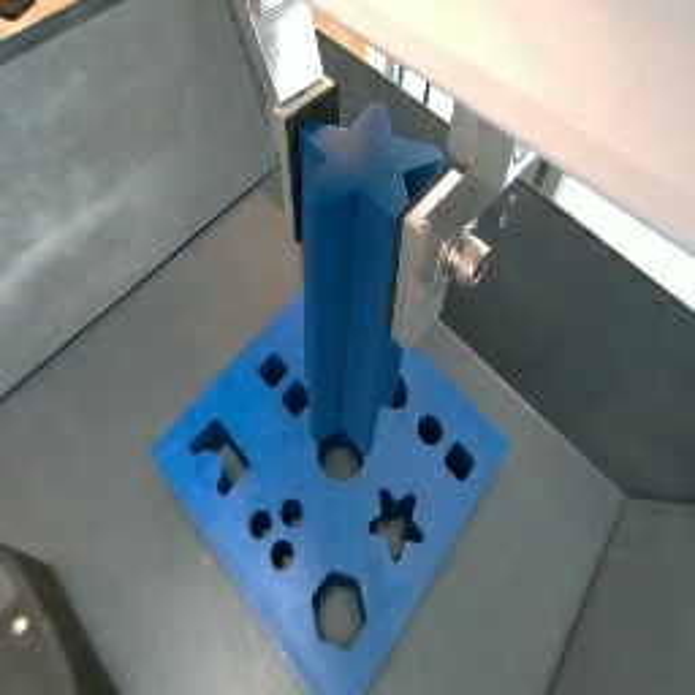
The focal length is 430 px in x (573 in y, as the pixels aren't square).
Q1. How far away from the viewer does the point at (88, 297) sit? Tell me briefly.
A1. Depth: 18.5 inches.

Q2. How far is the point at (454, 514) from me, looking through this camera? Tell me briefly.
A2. Approximately 14.0 inches.

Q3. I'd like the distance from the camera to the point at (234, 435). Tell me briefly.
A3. About 14.9 inches.

